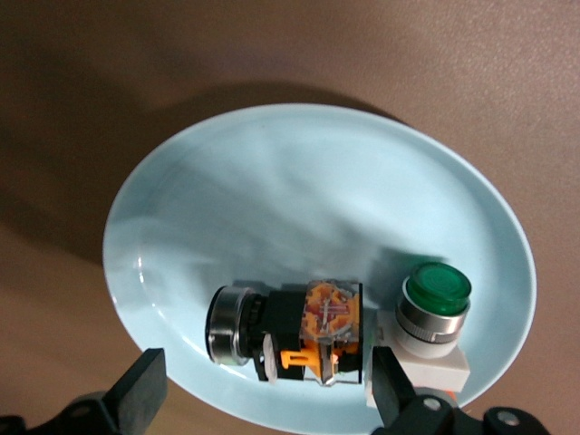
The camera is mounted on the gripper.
**What's the depth to the green button @ (436, 317)?
a) 4 inches
b) 5 inches**
b) 5 inches

**Estimate how far from the lens the spot at (531, 215) is.
a) 8 inches
b) 2 inches
c) 3 inches
d) 5 inches**
d) 5 inches

**What's the distance between the green button @ (436, 317) and the light blue plate @ (300, 200)?
a) 2 inches
b) 3 inches**
b) 3 inches

**Which is further off, the spot at (9, 233) or the spot at (185, 210)?
a) the spot at (9, 233)
b) the spot at (185, 210)**
a) the spot at (9, 233)

**If you measured straight from the spot at (531, 215) to the orange switch @ (300, 330) with a ruler, what would you get?
a) 8 inches
b) 4 inches**
b) 4 inches

